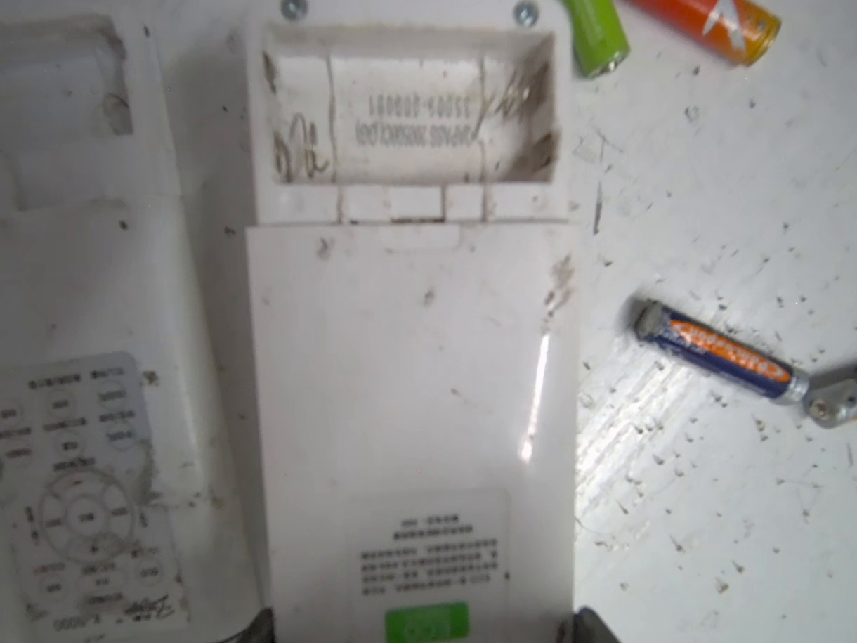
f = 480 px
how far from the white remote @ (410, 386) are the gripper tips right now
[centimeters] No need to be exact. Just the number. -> 5
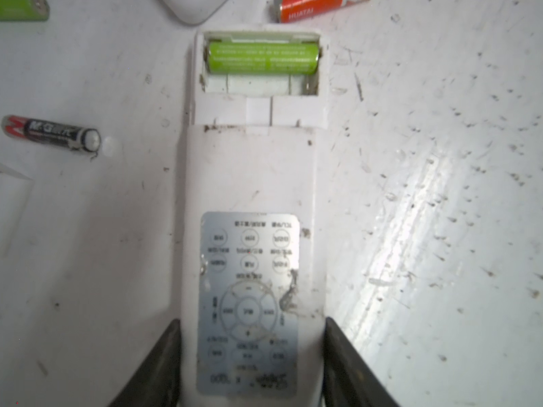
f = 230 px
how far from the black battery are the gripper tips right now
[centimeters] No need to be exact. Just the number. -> 12
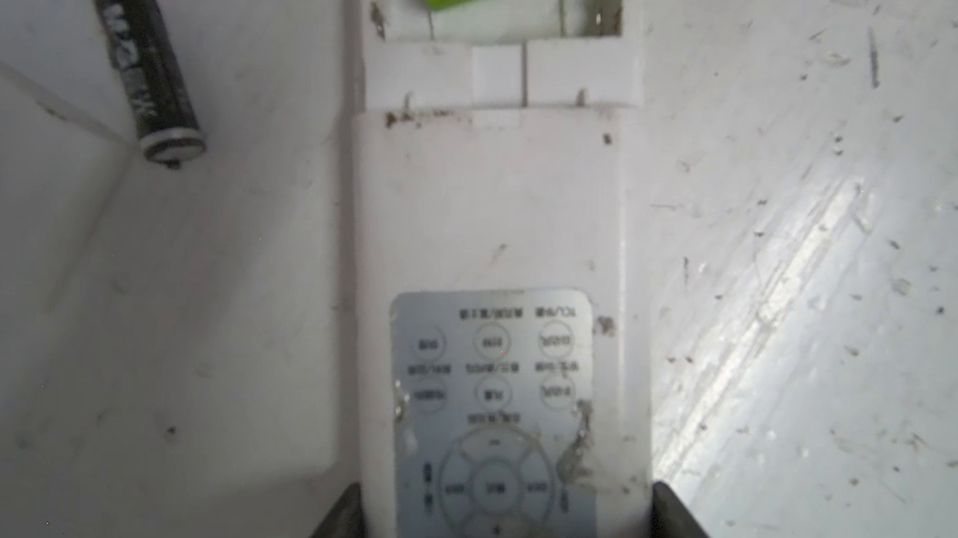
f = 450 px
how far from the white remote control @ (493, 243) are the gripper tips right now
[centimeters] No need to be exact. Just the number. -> 5
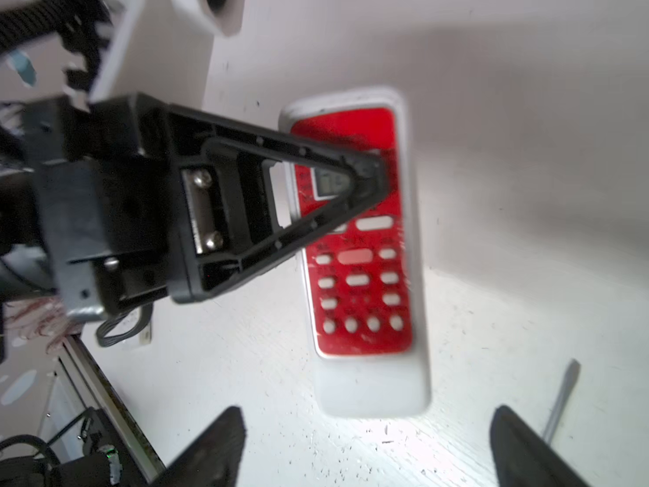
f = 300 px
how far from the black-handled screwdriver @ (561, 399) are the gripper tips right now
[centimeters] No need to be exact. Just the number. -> 15
